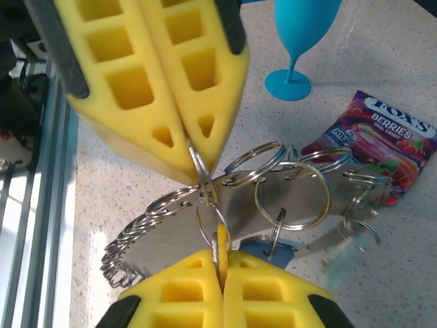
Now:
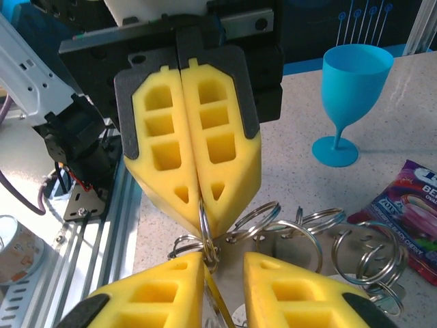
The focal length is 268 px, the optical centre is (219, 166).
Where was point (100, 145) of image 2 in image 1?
[15, 84]
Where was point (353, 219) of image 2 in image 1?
[307, 150]
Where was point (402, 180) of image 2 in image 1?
[353, 110]
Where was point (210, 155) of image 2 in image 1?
moved
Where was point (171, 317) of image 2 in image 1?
on the gripper
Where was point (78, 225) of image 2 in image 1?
[1, 180]
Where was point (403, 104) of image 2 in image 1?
[353, 36]
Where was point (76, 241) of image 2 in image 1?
[1, 198]
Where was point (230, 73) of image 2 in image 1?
out of view
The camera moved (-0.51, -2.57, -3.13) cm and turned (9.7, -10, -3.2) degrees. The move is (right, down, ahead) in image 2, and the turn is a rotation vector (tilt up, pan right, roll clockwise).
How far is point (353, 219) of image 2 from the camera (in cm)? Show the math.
Match in image 1: (307, 150)
Lens distortion: small
Without the rotation = (307, 150) rotated by (-9.7, 10, 3.2) degrees = (363, 203)
Shift in y = 203 - 219 = -16 px
Pixels from centre = 203 - 166 = 37 px
Depth = (focal length * move down - pixels from centre * move ahead) / shift = (268 * (-2.57) - 37 * (-3.13)) / (-16) = (-688.76 - (-115.81)) / (-16) = -572.95 / (-16) = 35.8 cm
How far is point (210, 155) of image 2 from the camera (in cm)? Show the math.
Match in image 1: it moved, so can't triangulate
Estimated depth: about 10.0 cm
